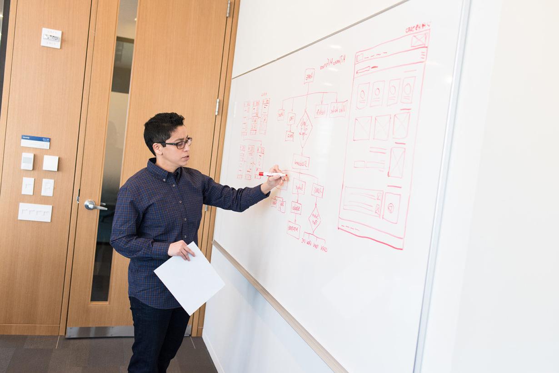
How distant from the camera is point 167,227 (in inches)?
85.4

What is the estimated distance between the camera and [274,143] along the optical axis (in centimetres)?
226

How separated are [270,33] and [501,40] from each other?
176 cm

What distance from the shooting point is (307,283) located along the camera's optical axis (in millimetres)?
1788

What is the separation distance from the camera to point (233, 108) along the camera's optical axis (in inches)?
126

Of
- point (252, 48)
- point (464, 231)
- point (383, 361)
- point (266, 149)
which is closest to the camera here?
point (464, 231)

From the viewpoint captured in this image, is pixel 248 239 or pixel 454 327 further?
pixel 248 239

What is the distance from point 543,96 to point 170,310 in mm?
1875

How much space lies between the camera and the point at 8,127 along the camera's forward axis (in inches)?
121

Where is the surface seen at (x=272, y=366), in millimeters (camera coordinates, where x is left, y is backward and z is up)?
(32, -2107, -869)

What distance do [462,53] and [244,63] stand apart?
87.1 inches

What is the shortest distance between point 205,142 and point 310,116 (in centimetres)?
177

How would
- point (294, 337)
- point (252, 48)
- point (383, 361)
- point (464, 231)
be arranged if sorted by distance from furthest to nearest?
point (252, 48), point (294, 337), point (383, 361), point (464, 231)

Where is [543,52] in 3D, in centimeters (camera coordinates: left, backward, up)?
(-64, -106, 33)

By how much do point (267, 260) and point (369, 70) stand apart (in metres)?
1.13

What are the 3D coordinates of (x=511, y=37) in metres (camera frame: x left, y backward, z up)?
(-0.54, -1.01, 0.35)

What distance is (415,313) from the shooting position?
1.17 meters

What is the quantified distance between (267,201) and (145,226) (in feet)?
2.05

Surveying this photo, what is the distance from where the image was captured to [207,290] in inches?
84.0

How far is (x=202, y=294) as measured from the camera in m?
2.13

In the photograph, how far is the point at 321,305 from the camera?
1659 mm

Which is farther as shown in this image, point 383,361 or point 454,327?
point 383,361

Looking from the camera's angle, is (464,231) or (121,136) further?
(121,136)
